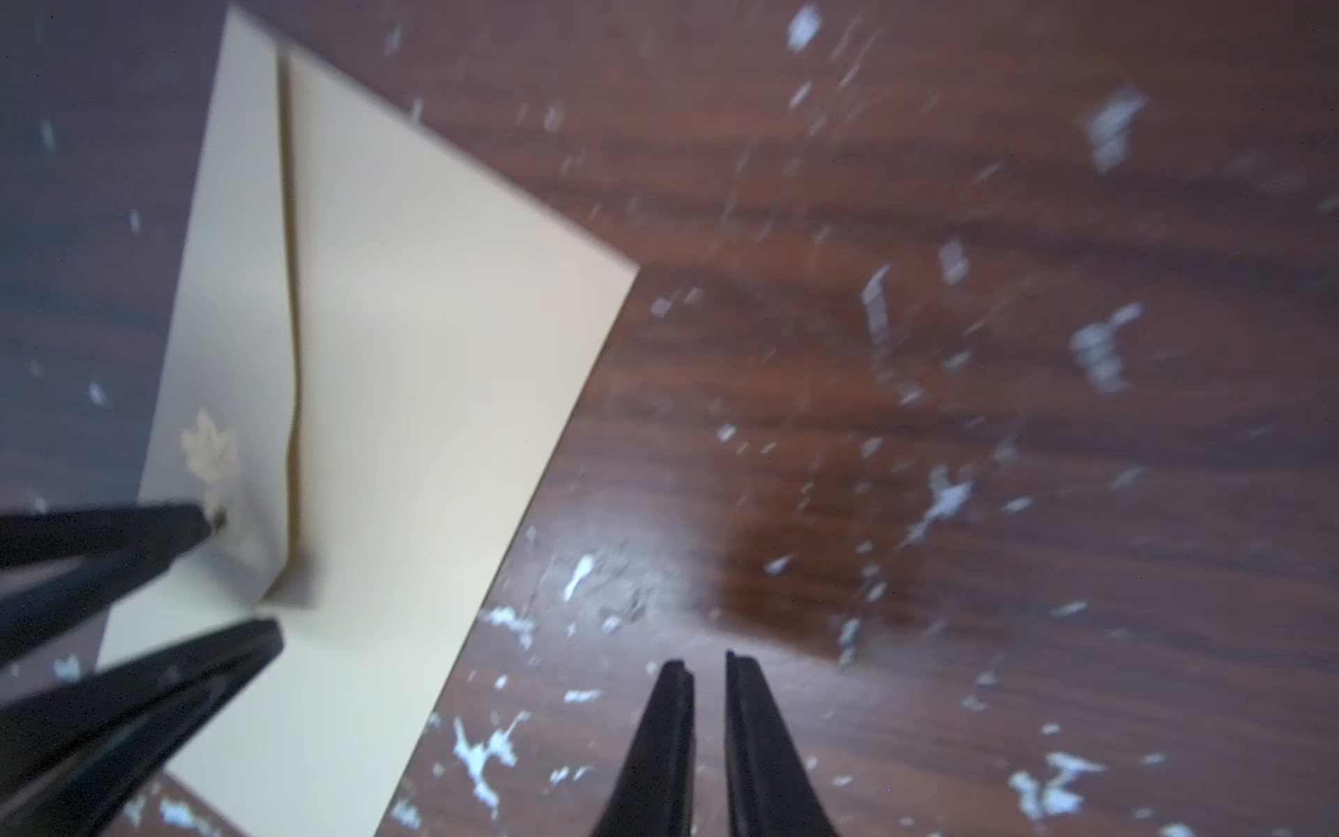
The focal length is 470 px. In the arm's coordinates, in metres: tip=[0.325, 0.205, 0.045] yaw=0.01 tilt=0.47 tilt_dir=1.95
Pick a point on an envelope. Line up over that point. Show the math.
Envelope: pixel (434, 363)
Spot straight below the gripper: (701, 623)
Error right in the image ≈ -0.077 m
Error up in the image ≈ 0.064 m
Image right, in the arm's axes = (cos(yaw), sin(yaw)) = (cos(0.01), sin(0.01)) = (1.000, 0.010)
Image up, in the arm's axes = (-sin(yaw), cos(yaw)) = (-0.010, 1.000)
Move = error right × image right + error up × image up = -0.077 × (1.000, 0.010) + 0.064 × (-0.010, 1.000) = (-0.078, 0.063) m
Goal = tip + move = (0.325, 0.205) + (-0.078, 0.063) = (0.247, 0.268) m
Distance to move = √((-0.078)² + 0.063²) = 0.100 m
Already lined up (within 0.02 m)? 0.100 ≥ 0.02, so no
